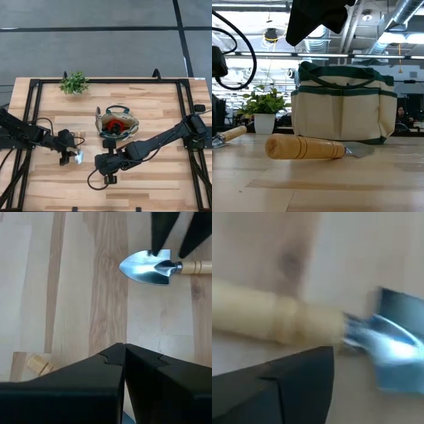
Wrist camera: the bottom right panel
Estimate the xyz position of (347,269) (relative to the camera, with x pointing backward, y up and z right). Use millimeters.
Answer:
(-135, 22, 13)

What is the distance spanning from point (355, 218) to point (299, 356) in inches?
3.14

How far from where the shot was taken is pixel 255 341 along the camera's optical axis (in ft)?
0.40

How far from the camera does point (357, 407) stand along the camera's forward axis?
11.9cm

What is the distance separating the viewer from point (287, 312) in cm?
12.0

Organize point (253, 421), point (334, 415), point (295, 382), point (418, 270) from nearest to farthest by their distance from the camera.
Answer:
point (253, 421)
point (295, 382)
point (334, 415)
point (418, 270)

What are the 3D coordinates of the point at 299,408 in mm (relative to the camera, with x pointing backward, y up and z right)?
(-71, -20, -4)

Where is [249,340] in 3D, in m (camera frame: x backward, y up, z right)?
(-0.123, -0.008, -0.026)

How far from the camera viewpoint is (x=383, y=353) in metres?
0.12

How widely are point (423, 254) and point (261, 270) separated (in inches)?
2.97

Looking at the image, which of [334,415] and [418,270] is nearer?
[334,415]

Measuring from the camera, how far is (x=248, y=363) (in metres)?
0.12

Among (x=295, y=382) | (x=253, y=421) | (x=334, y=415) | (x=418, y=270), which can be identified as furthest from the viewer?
(x=418, y=270)

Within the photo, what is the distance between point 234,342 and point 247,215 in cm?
5.7

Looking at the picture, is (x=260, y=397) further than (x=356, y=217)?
No

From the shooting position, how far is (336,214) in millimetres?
143

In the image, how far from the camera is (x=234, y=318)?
119mm

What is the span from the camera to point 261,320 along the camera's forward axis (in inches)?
4.70

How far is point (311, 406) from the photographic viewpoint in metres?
0.08

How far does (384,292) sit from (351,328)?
2.5 cm

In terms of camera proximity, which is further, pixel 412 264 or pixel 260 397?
pixel 412 264

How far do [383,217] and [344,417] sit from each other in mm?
93

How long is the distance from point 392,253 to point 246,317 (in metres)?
0.07
